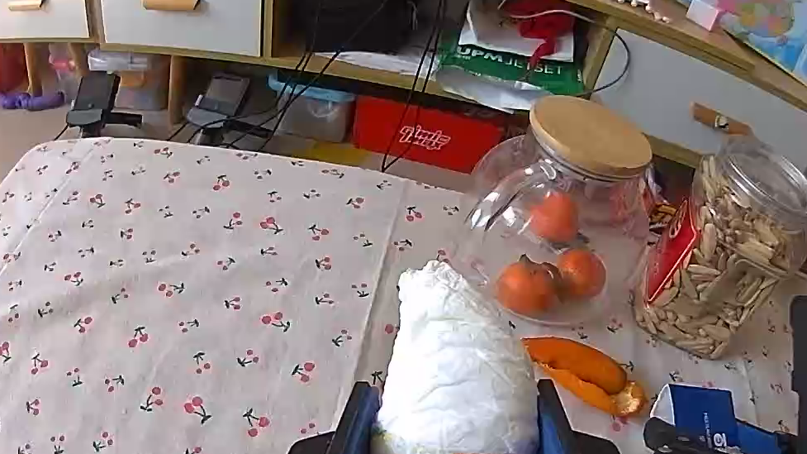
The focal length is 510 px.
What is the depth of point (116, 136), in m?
0.837
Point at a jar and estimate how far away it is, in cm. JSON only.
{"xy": [553, 238], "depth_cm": 32.3}
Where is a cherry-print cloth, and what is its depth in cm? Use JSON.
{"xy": [144, 317], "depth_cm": 28.7}
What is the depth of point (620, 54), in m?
0.729
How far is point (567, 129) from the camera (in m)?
0.302
